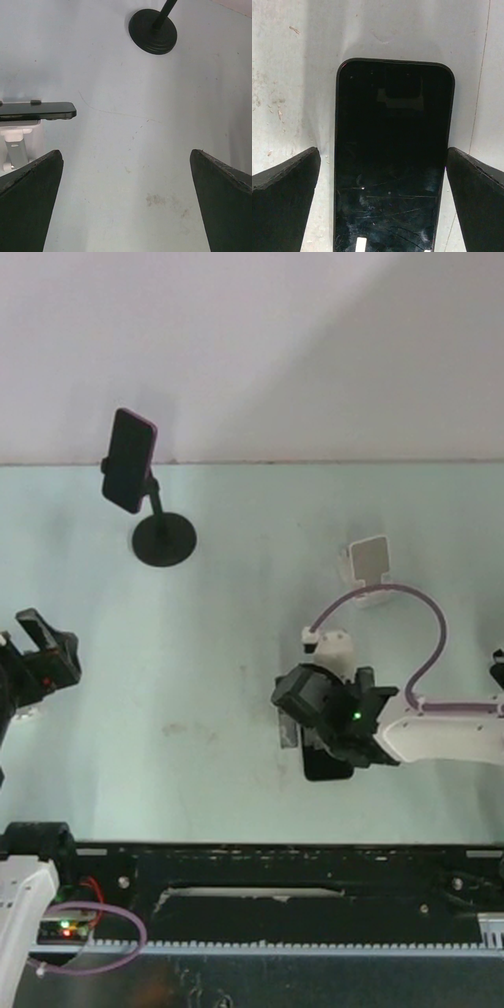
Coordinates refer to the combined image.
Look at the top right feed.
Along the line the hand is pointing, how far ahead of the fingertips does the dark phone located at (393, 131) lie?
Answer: It's 0.8 cm.
